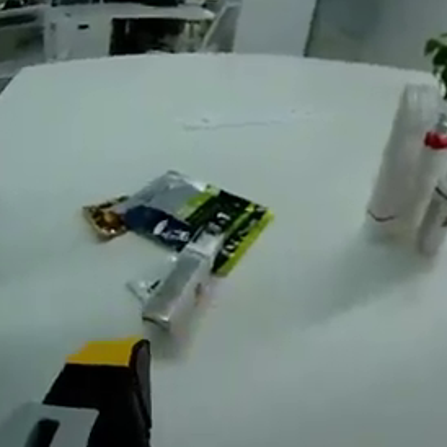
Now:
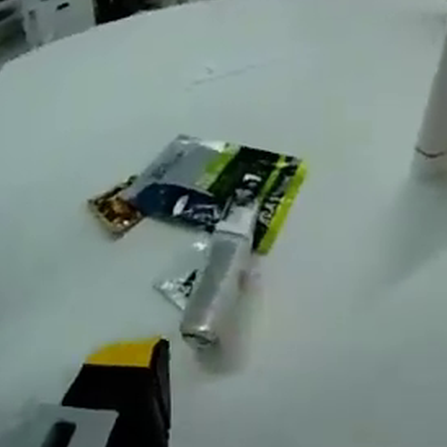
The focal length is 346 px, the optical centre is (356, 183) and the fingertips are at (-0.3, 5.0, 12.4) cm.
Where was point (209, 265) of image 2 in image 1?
[173, 273]
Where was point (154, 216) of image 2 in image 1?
[137, 231]
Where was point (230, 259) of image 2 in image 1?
[192, 272]
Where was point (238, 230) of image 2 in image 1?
[204, 252]
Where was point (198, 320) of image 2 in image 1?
[159, 310]
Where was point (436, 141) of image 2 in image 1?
[385, 206]
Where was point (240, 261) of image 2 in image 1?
[200, 276]
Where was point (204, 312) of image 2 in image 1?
[165, 305]
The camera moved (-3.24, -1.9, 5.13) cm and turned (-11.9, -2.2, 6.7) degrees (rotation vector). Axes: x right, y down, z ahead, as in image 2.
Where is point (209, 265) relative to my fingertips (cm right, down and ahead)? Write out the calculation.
In image 1: (173, 273)
Lens distortion: too large to triangulate
Estimated depth: about 20.9 cm
Right of the camera: about -9.7 cm
Down from the camera: about 5.4 cm
From the fingertips = (right, down, depth) - fingertips = (-9.7, 5.4, 20.9) - (-0.3, 5.0, 12.4) = (-9.4, 0.4, 8.5) cm
Between the fingers? no
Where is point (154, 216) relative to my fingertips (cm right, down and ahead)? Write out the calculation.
In image 1: (137, 231)
Lens distortion: too large to triangulate
Estimated depth: about 27.0 cm
Right of the camera: about -18.0 cm
Down from the camera: about 2.9 cm
From the fingertips = (right, down, depth) - fingertips = (-18.0, 2.9, 27.0) - (-0.3, 5.0, 12.4) = (-17.7, -2.1, 14.6) cm
Between the fingers? no
